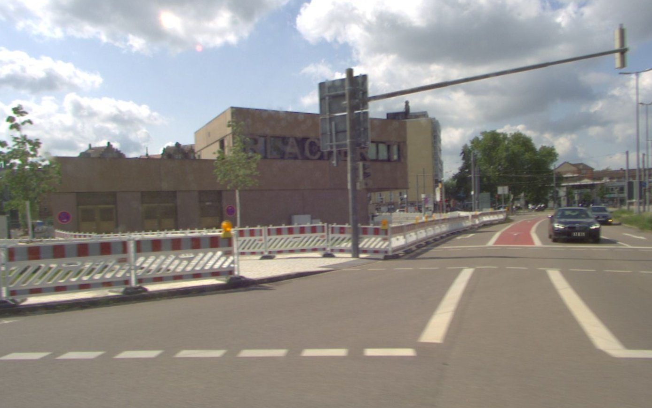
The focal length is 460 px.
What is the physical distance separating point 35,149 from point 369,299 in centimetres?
1438

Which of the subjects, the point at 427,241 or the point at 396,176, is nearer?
the point at 427,241

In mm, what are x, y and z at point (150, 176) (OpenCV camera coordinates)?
(-9366, -1406, 24870)

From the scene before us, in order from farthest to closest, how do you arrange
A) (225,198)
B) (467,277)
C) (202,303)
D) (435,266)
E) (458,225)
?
(458,225), (225,198), (435,266), (467,277), (202,303)

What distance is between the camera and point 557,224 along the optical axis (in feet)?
63.0

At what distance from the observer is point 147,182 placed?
81.3 feet

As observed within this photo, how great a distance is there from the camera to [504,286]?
8.47 meters

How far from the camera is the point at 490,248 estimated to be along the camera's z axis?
54.2ft

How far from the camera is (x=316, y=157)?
1172 inches

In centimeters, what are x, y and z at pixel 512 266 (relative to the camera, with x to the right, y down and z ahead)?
(458, 149, 1126)

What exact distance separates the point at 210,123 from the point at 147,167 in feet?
24.4

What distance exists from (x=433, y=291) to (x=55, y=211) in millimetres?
21024

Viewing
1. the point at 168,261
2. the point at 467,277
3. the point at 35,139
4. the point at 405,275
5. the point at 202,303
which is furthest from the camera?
the point at 35,139

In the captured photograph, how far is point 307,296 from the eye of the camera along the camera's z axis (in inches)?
329

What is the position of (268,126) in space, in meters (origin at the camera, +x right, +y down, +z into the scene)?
(-3.46, -4.50, 28.20)

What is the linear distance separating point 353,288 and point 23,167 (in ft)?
43.2

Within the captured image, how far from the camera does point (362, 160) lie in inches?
1245

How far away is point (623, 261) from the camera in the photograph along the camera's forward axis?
12.1 metres

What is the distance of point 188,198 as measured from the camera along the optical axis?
84.6 feet

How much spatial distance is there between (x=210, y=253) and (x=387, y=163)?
2215cm

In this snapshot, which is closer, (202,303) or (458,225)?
(202,303)

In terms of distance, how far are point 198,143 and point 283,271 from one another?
2498 cm

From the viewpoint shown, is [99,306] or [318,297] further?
[99,306]
